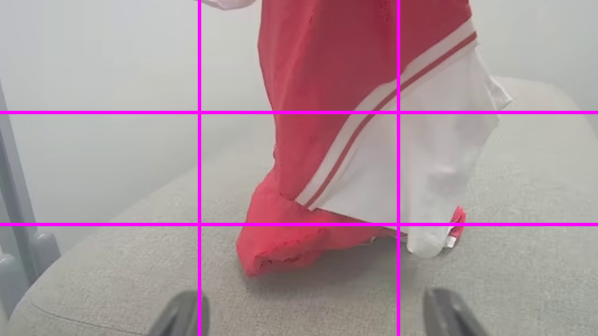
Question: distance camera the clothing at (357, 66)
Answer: 30.9 cm

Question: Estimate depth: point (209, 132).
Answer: 118.3 cm

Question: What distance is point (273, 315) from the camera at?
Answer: 36.0 cm

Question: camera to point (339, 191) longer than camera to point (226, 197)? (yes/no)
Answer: no

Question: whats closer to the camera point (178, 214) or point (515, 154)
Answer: point (178, 214)

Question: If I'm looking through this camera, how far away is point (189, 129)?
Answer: 111.0 cm

